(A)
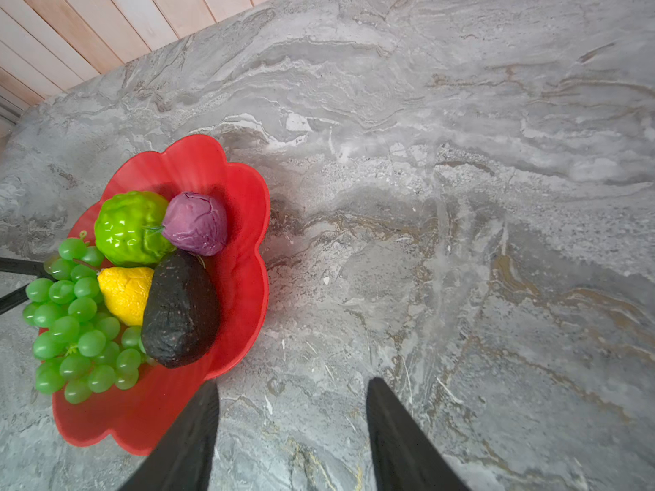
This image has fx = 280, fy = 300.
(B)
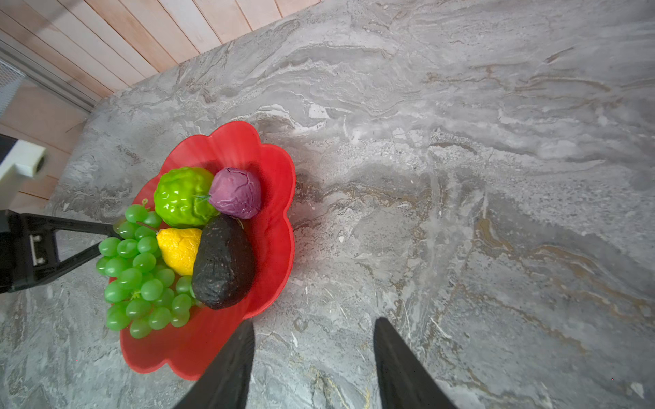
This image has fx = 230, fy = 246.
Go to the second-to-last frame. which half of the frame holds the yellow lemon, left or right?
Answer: Left.
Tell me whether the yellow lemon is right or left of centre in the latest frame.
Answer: Left.
